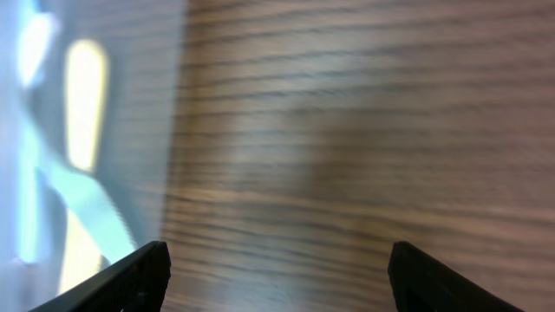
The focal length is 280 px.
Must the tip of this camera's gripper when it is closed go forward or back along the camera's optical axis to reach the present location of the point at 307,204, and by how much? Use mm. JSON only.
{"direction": "forward", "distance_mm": 54}

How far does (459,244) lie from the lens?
141mm

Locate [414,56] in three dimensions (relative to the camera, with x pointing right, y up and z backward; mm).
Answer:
(67, 47, -133)

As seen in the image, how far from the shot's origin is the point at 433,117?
0.444 ft

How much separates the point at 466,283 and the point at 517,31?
0.124 meters

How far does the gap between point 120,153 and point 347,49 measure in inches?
5.18

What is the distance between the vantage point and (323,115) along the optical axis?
142mm

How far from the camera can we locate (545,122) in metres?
0.129

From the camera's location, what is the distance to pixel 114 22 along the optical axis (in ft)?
0.490

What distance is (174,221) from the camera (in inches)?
6.32

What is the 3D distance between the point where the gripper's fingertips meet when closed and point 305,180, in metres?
0.059

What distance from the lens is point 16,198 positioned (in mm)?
153

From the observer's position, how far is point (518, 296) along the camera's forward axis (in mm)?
140

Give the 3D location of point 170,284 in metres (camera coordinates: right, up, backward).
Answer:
(-0.062, -0.077, -0.166)

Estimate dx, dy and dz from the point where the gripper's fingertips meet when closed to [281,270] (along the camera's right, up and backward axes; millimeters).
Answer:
(4, -29, -61)

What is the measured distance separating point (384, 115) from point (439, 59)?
36 mm

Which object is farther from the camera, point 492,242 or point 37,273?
point 37,273

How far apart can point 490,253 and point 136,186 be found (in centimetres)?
18.8

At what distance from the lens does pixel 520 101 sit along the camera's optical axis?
129mm

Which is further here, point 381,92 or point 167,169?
point 167,169

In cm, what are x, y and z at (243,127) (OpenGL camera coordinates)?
(-1.7, 1.4, -14.9)

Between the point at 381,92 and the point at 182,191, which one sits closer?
the point at 381,92

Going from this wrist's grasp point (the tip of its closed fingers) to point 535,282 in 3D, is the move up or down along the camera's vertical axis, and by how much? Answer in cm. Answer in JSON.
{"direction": "down", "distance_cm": 2.9}

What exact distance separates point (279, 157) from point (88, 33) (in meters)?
0.122

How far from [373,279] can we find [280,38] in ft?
0.442
